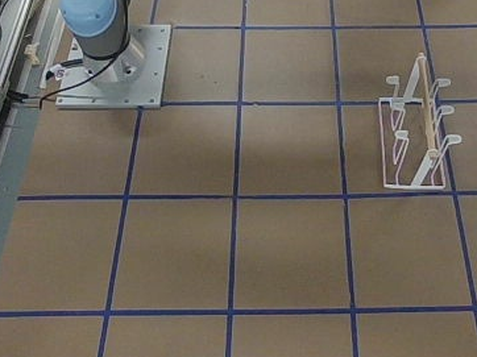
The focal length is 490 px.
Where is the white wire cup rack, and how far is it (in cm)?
(413, 149), 111.7 cm
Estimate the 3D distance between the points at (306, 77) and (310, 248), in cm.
43.4
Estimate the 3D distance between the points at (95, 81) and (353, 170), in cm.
65.5
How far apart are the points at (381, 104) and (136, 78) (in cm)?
60.4
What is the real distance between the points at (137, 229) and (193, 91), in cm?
36.1
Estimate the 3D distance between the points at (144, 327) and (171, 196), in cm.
26.7
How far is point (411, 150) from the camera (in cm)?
111.7
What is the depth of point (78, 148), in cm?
112.4
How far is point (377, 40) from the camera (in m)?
1.278
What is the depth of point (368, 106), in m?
1.178
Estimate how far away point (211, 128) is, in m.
1.149
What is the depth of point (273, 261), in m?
0.995
